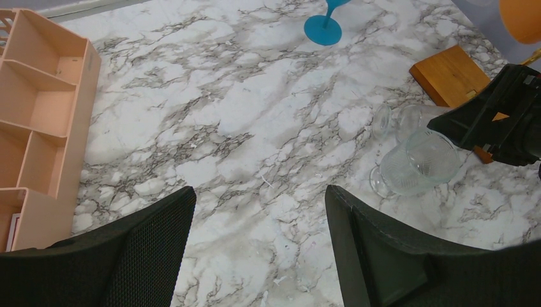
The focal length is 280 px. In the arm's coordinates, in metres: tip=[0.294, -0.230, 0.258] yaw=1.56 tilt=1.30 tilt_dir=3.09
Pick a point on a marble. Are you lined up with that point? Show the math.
Marble: pixel (235, 105)
Spot straight below the gripper: (244, 245)
Error right in the image ≈ -0.021 m
Error up in the image ≈ 0.215 m
Image right, in the arm's axes = (cos(yaw), sin(yaw)) = (cos(1.56), sin(1.56)) = (0.011, 1.000)
Image up, in the arm's axes = (-sin(yaw), cos(yaw)) = (-1.000, 0.011)
Move = error right × image right + error up × image up = -0.021 × (0.011, 1.000) + 0.215 × (-1.000, 0.011) = (-0.215, -0.019) m
New position = tip + move = (0.294, -0.230) + (-0.215, -0.019) = (0.079, -0.249) m
Length of the move = √((-0.215)² + (-0.019)²) = 0.216 m
Lined up (within 0.02 m)? 0.216 ≥ 0.02, so no
